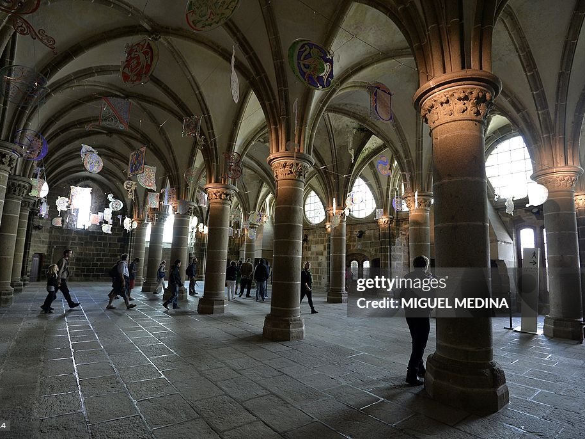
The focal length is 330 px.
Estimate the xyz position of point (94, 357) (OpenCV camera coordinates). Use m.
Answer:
(-2.78, 1.93, 4.59)

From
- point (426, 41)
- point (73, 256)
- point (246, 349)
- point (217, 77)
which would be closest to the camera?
point (426, 41)

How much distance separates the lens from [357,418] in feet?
9.97

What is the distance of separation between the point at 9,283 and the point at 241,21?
32.8 ft

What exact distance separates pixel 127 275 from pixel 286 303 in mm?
5299

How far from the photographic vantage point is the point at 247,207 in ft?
73.8

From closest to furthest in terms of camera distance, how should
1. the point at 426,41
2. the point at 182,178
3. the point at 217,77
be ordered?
the point at 426,41
the point at 217,77
the point at 182,178

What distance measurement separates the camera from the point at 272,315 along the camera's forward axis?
6.60 metres

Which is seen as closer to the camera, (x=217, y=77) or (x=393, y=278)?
(x=217, y=77)

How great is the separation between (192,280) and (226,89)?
7678 millimetres

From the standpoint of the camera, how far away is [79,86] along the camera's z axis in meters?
10.9

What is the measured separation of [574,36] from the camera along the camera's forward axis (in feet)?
22.4

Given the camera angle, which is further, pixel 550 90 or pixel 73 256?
pixel 73 256

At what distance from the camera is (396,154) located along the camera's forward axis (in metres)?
11.8

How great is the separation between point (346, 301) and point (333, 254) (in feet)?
6.36

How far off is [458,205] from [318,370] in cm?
270

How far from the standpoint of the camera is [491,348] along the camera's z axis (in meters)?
3.62

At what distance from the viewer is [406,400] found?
3487mm

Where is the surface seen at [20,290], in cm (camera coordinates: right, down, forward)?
(-1124, 295, 1343)

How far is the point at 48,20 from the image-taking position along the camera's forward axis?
733cm

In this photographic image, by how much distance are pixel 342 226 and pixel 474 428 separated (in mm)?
11220

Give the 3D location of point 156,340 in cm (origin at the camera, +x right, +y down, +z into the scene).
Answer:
(-236, 210, 572)

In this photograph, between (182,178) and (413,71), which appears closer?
(413,71)
